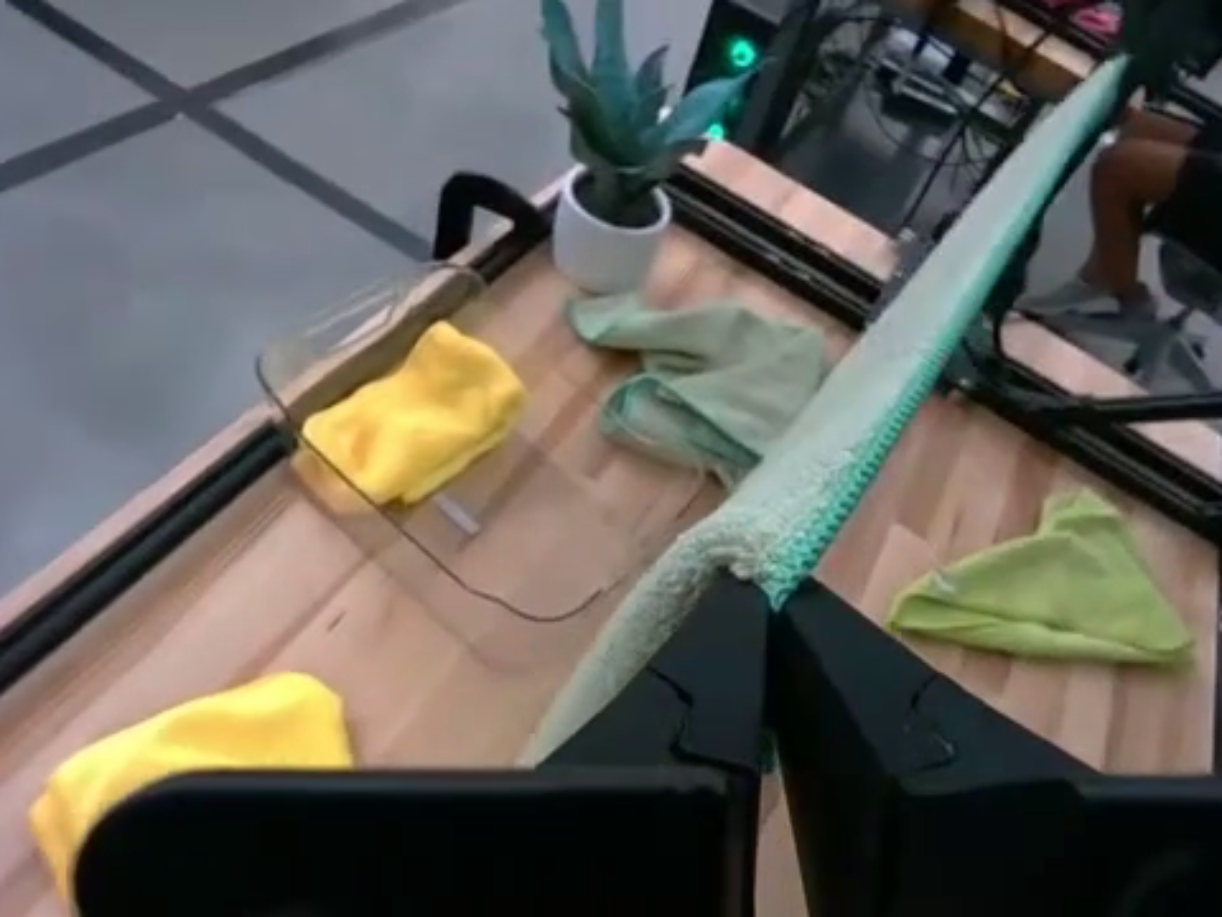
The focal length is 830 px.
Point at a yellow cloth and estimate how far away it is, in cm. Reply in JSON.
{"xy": [411, 429], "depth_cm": 57.6}
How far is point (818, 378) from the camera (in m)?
0.75
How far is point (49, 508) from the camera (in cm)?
132.4
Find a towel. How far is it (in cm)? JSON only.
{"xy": [1050, 597], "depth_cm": 69.7}
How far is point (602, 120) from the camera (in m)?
0.64
